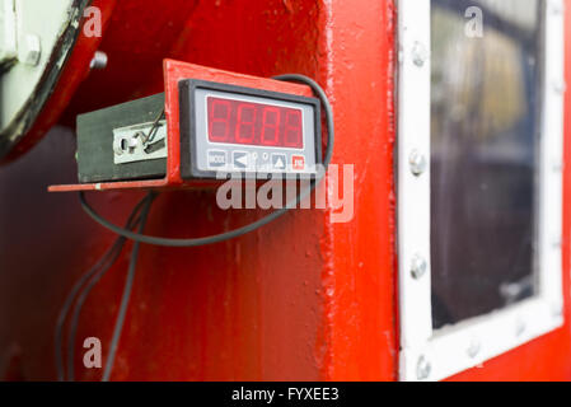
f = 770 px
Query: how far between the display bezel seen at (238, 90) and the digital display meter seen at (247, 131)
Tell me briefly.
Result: Estimated: 2.3 cm.
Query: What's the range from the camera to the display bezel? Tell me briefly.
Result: It's 42.4 cm away.
